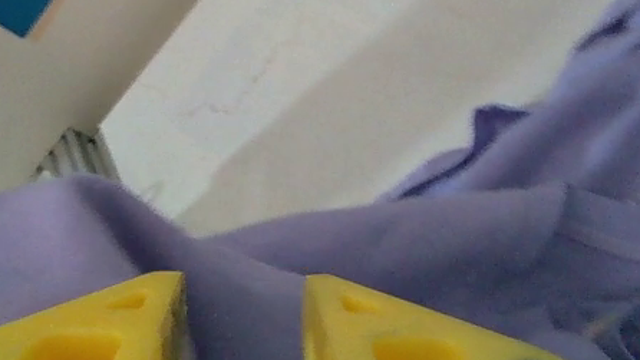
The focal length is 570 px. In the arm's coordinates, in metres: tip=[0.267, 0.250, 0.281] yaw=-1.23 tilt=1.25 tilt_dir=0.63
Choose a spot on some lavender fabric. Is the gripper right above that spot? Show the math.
Lavender fabric: pixel (550, 234)
Going straight down, the gripper lands: below the image
Gap right in the image: about 0.013 m
Gap up in the image: about 0.077 m
Image right, in the arm's axes = (cos(yaw), sin(yaw)) = (cos(-1.23), sin(-1.23)) = (0.334, -0.942)
Image up, in the arm's axes = (-sin(yaw), cos(yaw)) = (0.942, 0.334)
Move = gap right * image right + gap up * image up = 0.013 * (0.334, -0.942) + 0.077 * (0.942, 0.334) = (0.077, 0.013) m
Goal = tip + move = (0.267, 0.250) + (0.077, 0.013) = (0.344, 0.263) m
Distance to move = sqrt(0.077^2 + 0.013^2) = 0.078 m
Lined up (within 0.02 m)? 0.078 >= 0.02, so no
